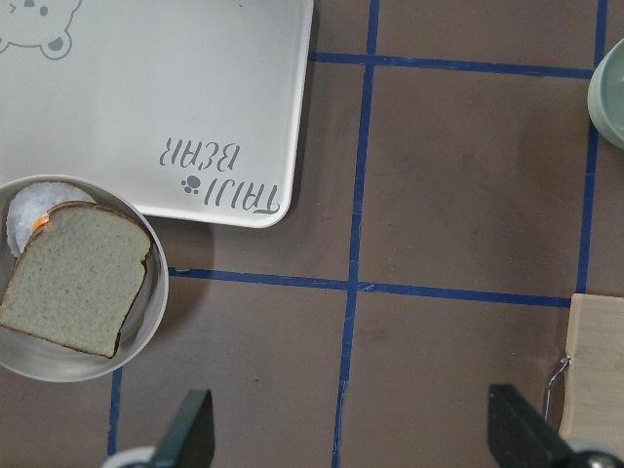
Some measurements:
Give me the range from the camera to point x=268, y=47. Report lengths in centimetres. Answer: 47.4 cm
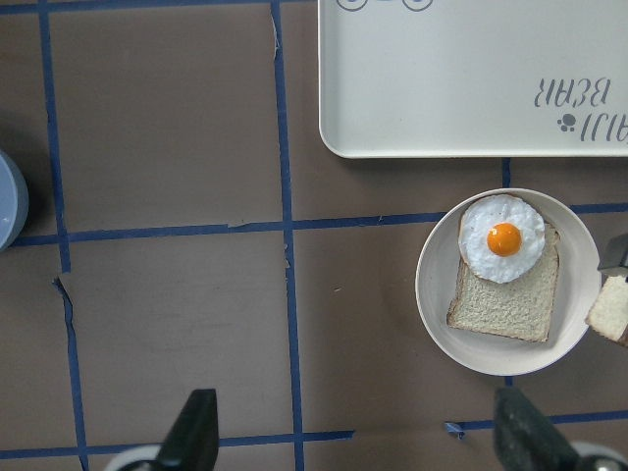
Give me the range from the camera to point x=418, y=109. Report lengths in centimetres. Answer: 48.6 cm
